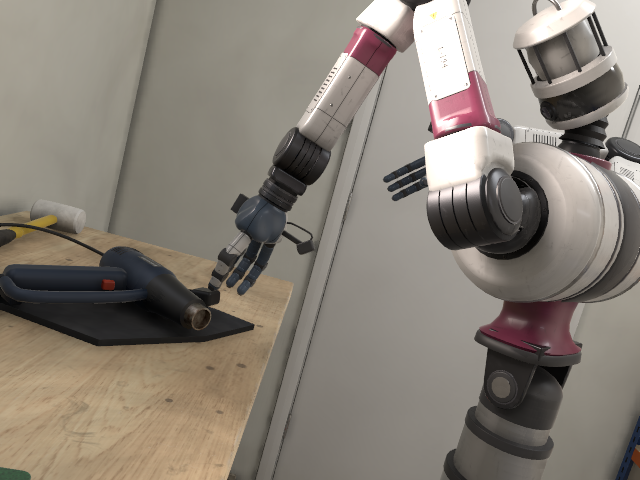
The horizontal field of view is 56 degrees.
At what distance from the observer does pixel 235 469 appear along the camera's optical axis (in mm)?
2138

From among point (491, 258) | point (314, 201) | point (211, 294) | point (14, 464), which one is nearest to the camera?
point (14, 464)

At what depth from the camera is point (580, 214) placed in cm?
79.1

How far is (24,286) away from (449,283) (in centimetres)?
144.2

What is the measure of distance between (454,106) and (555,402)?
1.603 feet

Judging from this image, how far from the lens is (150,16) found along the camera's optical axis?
188.8cm

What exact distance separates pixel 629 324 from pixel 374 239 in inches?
35.36

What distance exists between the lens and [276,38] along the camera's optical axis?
1905 mm

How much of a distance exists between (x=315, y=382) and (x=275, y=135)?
0.852 metres

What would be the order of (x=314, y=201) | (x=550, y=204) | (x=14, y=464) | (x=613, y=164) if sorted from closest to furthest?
1. (x=14, y=464)
2. (x=550, y=204)
3. (x=613, y=164)
4. (x=314, y=201)

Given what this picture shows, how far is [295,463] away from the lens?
2.127 metres

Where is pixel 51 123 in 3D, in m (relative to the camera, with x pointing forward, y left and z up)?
(1.443, 0.645, 0.280)

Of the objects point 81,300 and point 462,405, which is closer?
point 81,300

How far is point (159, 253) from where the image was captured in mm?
1342

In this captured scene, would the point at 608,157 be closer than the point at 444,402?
Yes

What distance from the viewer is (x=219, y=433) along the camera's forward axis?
657 millimetres

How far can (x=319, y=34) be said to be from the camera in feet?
6.227

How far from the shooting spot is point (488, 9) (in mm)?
1868

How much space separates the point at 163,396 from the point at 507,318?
0.544 metres

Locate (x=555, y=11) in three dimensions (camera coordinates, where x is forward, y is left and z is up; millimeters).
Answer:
(857, -336, 326)

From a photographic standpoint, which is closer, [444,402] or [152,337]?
[152,337]

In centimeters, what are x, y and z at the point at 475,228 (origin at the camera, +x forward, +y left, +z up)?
(75.4, -19.5, 1.4)

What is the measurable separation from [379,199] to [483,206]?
4.067ft
